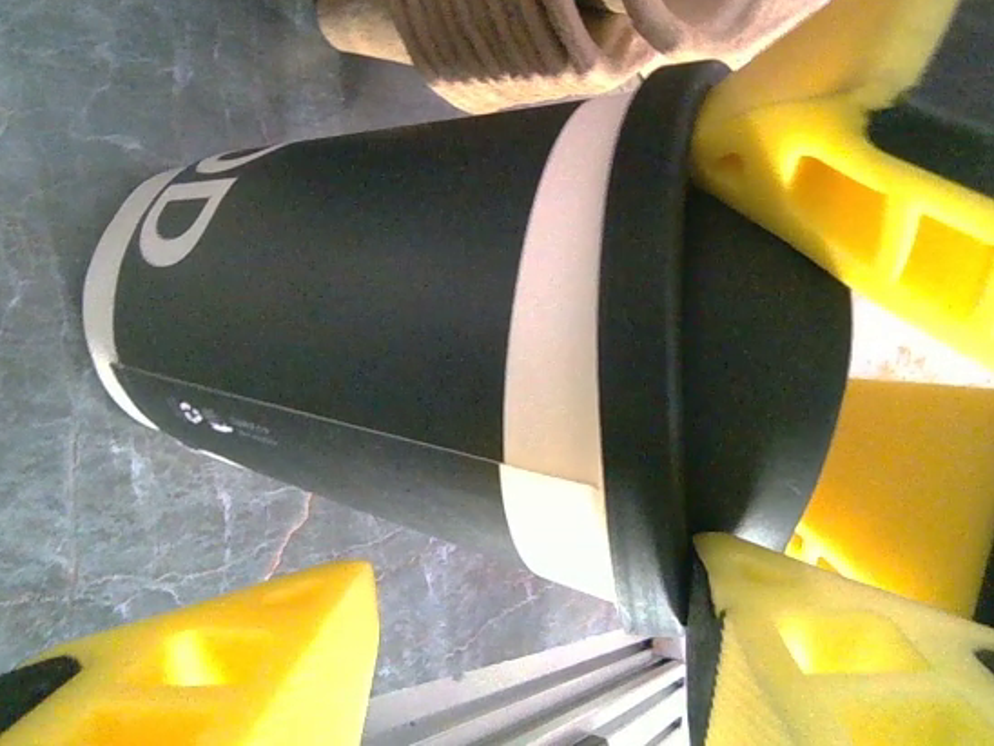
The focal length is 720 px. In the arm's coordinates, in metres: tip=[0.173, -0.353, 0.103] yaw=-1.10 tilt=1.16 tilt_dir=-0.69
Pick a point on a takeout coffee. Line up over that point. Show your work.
Takeout coffee: pixel (356, 311)
Where the gripper would land: (518, 576)
Offset right in the picture ≈ -0.002 m
Offset up in the picture ≈ 0.035 m
Picture right, in the arm's axes = (cos(yaw), sin(yaw)) = (cos(-1.10), sin(-1.10)) = (0.454, -0.891)
Picture up, in the arm's axes = (-sin(yaw), cos(yaw)) = (0.891, 0.454)
Move = offset right × picture right + offset up × picture up = -0.002 × (0.454, -0.891) + 0.035 × (0.891, 0.454) = (0.030, 0.018) m
Goal = tip + move = (0.173, -0.353) + (0.030, 0.018) = (0.203, -0.335) m
Length of the move = √(0.030² + 0.018²) = 0.035 m
Lined up before moving (within 0.02 m)? 0.035 ≥ 0.02, so no
